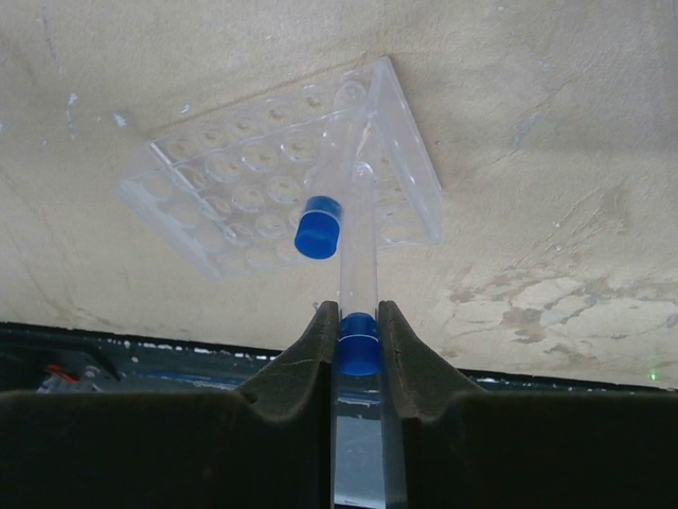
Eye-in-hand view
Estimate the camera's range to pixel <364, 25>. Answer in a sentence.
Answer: It's roughly 17.1 cm from the lens.
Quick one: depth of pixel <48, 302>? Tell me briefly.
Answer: 40.0 cm, roughly.
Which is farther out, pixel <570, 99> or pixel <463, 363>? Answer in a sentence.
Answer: Pixel <463, 363> is more distant.
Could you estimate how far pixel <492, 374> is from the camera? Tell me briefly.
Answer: Depth: 37.3 cm.
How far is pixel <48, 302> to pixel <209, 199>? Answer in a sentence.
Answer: It comes to 23.3 cm.
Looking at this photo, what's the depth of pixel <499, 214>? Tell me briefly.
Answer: Roughly 23.3 cm from the viewpoint.
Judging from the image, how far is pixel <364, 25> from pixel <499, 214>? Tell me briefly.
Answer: About 11.5 cm, straight-line.
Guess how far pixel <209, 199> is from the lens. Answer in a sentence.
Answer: It's 26.2 cm away.
